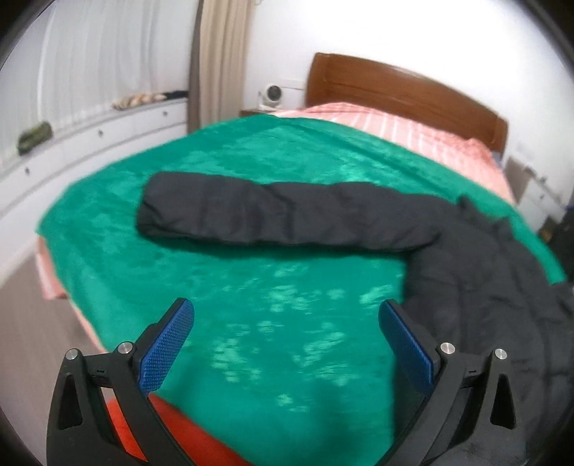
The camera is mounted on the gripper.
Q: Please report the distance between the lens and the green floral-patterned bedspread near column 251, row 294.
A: 218mm.
